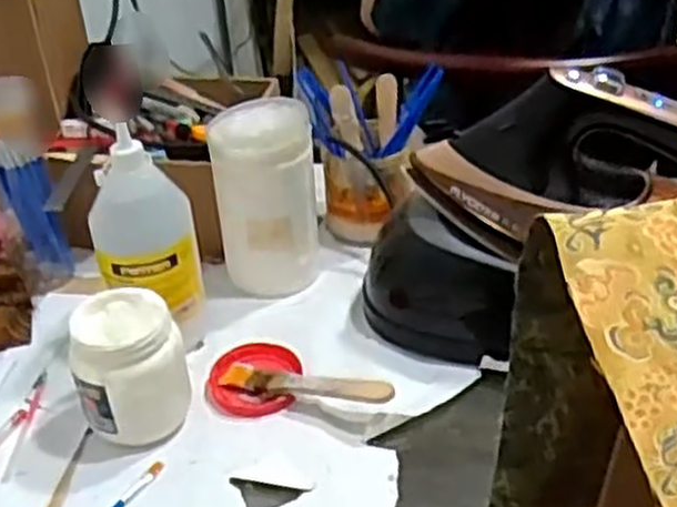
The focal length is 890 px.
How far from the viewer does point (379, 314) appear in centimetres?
71.1

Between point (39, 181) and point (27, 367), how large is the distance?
0.529 ft

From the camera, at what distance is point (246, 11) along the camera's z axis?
1.738 meters

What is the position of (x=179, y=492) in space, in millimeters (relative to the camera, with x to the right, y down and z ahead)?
(-106, 158, 582)

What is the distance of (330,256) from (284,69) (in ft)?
3.463

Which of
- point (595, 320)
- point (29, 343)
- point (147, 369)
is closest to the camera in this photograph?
point (595, 320)

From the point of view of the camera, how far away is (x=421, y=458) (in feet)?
2.002

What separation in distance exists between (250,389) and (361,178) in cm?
23.1

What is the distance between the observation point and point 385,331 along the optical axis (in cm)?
71.0

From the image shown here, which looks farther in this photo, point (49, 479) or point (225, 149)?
point (225, 149)

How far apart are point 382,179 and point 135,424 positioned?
0.306 meters

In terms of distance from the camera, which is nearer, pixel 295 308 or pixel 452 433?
pixel 452 433

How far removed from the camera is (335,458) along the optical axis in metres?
0.602

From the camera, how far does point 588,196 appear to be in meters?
0.640

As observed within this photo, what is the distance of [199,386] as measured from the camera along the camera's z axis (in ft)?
2.181

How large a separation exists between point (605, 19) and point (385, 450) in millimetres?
748

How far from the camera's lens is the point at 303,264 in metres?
0.754

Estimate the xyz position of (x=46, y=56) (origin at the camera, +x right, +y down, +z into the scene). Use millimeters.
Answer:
(-267, -180, 804)

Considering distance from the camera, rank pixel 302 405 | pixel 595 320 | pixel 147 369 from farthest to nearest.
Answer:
pixel 302 405
pixel 147 369
pixel 595 320

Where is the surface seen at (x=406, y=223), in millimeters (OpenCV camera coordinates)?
(52, -23, 686)

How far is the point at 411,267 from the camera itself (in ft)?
2.325

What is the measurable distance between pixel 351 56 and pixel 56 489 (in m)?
0.752

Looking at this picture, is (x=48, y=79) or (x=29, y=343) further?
(x=48, y=79)
